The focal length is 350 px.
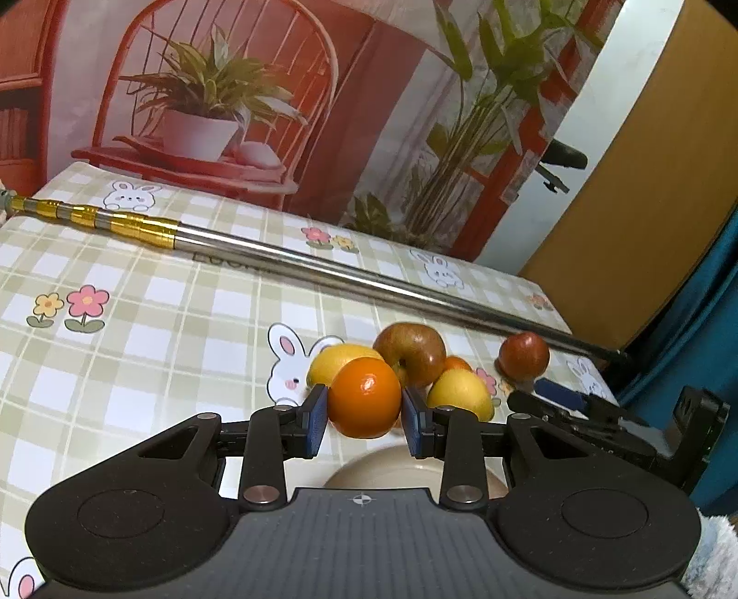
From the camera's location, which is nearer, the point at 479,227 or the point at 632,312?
the point at 632,312

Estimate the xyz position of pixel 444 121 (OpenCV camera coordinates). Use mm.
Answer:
(166, -371, 597)

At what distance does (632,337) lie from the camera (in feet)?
1.94

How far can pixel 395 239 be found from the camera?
0.78m

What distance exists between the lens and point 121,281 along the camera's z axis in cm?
25.9

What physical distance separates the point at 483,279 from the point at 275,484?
57.6 centimetres

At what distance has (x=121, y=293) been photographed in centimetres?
25.1

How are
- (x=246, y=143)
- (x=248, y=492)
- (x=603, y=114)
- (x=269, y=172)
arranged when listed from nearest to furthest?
(x=248, y=492)
(x=246, y=143)
(x=269, y=172)
(x=603, y=114)

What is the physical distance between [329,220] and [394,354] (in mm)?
495

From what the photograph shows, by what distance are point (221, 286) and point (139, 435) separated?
0.17 metres

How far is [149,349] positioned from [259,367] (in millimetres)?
92

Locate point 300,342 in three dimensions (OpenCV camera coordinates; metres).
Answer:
(-0.054, 0.030, 0.307)

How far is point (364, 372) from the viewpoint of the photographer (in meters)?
0.14

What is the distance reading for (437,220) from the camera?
76.4cm

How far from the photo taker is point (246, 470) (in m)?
0.07

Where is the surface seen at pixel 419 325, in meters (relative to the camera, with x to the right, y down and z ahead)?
(0.051, 0.014, 0.295)

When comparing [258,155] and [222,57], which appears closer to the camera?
[222,57]

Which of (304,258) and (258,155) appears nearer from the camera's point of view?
(304,258)

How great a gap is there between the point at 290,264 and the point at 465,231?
572 millimetres

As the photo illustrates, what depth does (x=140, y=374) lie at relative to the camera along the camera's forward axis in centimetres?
21.2

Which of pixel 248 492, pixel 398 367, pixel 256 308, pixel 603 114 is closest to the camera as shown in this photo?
pixel 248 492

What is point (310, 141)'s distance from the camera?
57.9 cm

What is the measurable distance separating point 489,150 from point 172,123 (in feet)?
2.09
